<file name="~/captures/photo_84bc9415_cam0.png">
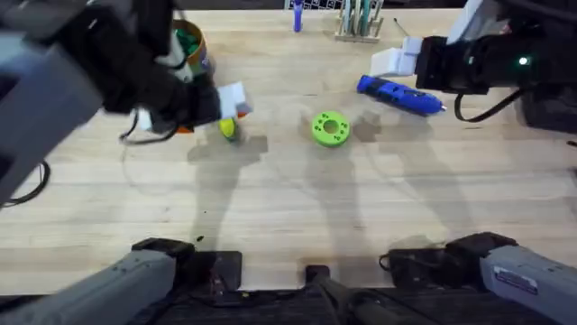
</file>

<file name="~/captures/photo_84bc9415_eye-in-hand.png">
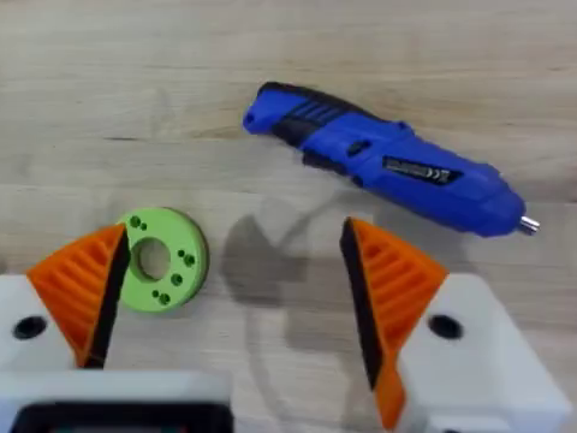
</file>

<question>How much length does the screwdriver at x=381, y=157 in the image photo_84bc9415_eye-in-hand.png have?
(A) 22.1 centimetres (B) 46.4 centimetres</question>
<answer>A</answer>
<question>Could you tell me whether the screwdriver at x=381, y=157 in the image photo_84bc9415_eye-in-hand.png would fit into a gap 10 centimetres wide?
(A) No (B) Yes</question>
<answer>B</answer>
